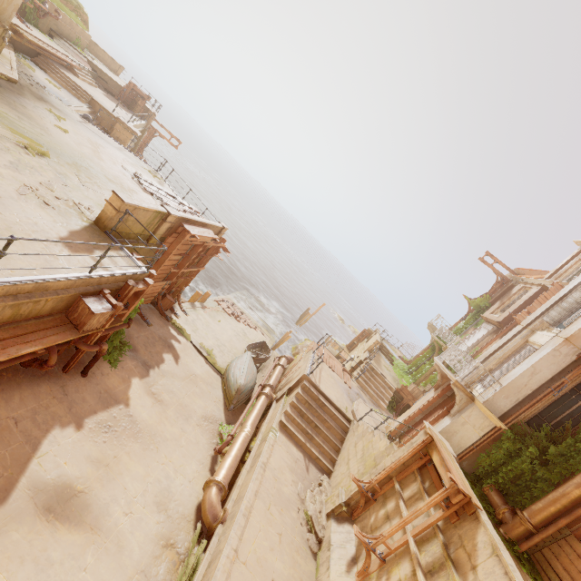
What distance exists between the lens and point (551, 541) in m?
8.84

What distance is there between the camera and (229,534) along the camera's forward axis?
6941 millimetres

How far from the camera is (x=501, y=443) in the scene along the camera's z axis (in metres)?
10.9

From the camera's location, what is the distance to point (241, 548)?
6.75 meters

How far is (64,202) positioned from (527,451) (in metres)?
17.3

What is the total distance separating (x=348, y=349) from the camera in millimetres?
31797

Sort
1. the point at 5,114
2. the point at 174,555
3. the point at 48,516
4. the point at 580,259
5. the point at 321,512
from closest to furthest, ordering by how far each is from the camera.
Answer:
the point at 48,516 < the point at 174,555 < the point at 321,512 < the point at 5,114 < the point at 580,259

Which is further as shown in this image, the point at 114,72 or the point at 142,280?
the point at 114,72

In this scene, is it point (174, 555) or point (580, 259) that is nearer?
point (174, 555)

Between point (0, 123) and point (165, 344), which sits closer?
point (0, 123)

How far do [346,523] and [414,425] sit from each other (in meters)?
7.37

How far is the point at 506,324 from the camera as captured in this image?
70.6ft

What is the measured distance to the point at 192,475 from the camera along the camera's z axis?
9023 millimetres

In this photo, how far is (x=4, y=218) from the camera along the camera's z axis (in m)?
6.21

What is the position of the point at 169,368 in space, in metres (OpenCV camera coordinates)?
(-5.02, 3.22, 12.04)

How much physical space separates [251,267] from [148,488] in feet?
151

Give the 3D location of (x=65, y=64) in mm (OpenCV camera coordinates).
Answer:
(-15396, -15458, 19906)

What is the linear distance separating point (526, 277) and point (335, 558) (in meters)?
25.1

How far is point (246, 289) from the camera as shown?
40.8m

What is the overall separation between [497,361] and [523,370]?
2260 millimetres

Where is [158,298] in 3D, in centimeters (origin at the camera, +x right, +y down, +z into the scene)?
(-669, 39, 1472)

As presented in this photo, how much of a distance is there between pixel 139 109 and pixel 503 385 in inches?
1383

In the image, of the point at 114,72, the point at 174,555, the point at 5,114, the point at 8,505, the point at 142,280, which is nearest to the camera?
the point at 8,505
